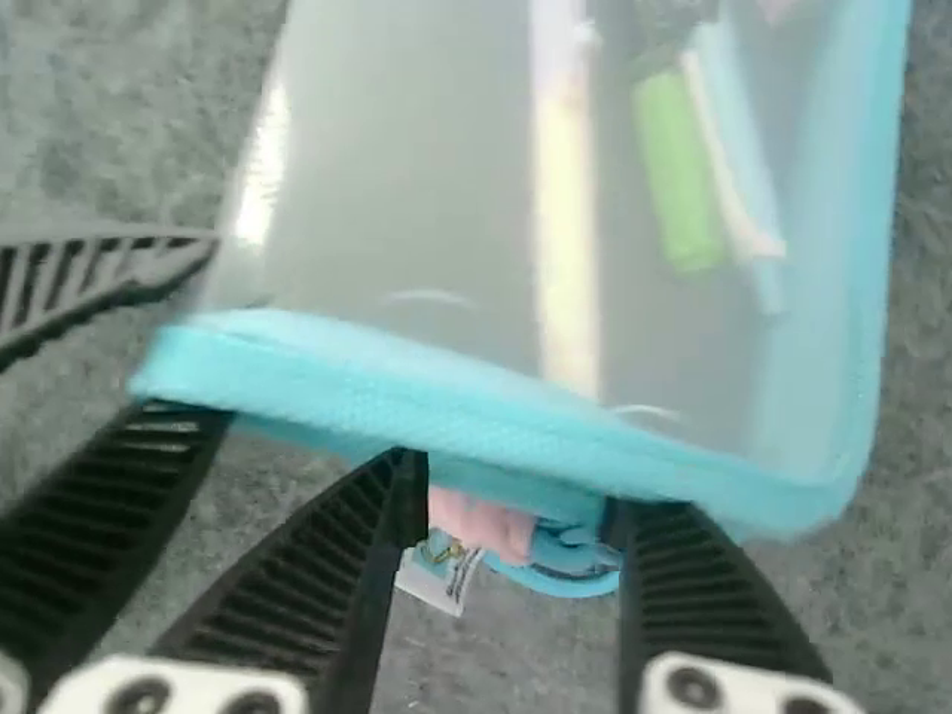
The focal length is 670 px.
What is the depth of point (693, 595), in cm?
9.2
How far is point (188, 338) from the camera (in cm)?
12.0
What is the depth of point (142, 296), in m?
0.127
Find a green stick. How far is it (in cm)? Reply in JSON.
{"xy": [677, 171], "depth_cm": 19.6}
